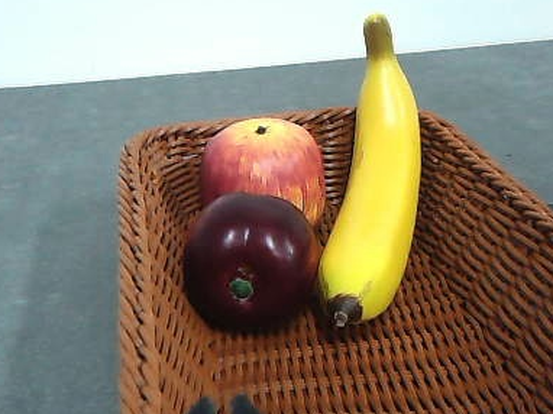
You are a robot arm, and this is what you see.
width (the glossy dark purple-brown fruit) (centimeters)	6.0
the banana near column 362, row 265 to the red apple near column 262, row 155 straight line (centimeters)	8.6
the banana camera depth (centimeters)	29.1
